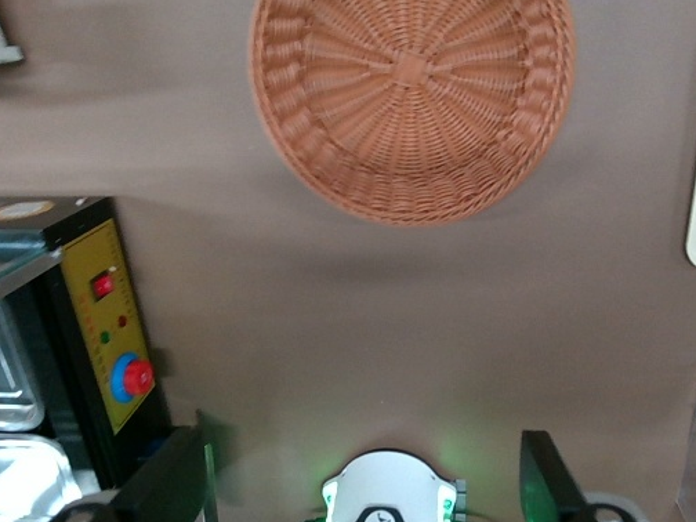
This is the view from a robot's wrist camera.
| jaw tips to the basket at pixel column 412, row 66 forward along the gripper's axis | 389 mm |
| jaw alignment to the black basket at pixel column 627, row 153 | Not visible |
